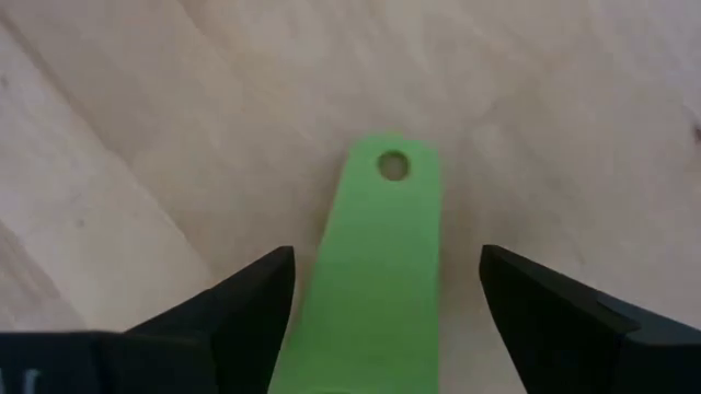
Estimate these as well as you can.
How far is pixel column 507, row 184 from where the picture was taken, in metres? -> About 0.116 metres from the camera.
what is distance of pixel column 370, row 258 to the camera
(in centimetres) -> 9.5 centimetres, roughly.
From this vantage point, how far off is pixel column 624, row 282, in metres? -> Estimated at 0.118 metres.
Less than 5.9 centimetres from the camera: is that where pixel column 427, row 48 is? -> no
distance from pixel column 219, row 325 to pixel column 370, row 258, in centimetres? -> Straight line: 4.4 centimetres.
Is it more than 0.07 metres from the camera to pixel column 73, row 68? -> yes
